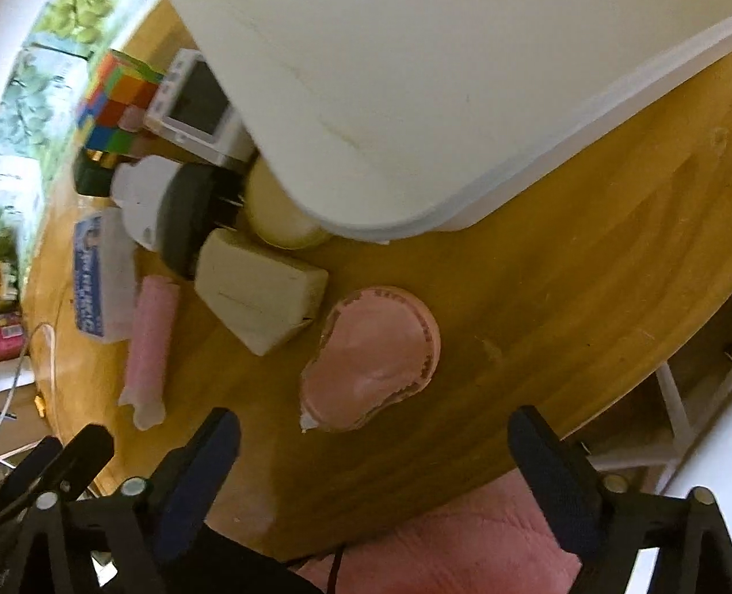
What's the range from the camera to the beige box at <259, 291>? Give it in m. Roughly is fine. 0.15 m
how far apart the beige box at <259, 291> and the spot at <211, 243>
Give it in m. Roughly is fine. 0.04 m
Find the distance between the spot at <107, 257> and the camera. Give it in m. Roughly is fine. 0.18 m
